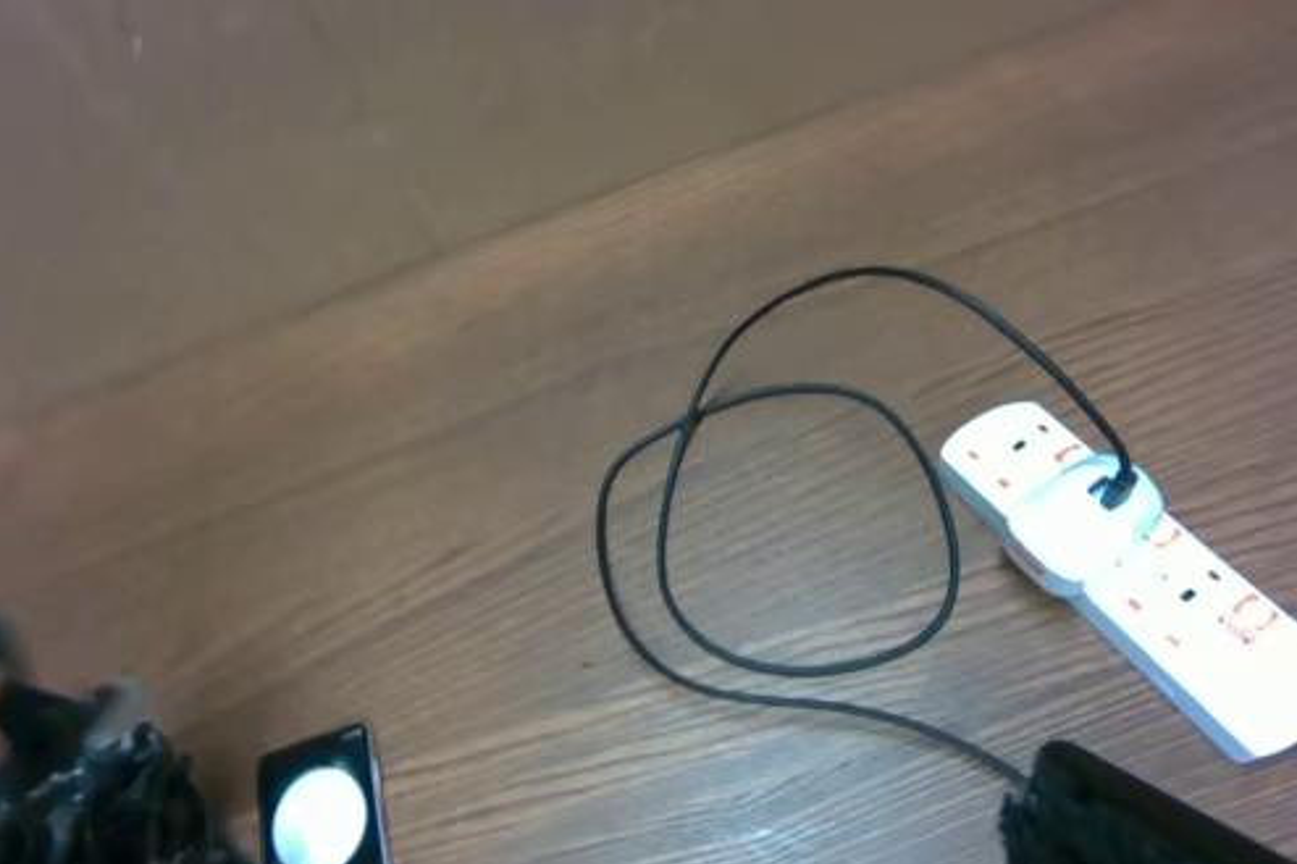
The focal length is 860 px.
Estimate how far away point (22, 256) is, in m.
0.584
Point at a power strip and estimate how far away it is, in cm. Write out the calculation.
Location: (1235, 660)
Edge pixels: (1185, 714), (1280, 608)
Apparent size = √((1280 − 1185)² + (714 − 608)²) = 142 px
Actual size ≈ 6.8 cm
Distance = focal length × actual size / apparent size = 860 × 6.8 / 142 = 41.2 cm
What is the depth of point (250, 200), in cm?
59.5
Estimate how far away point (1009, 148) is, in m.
0.592
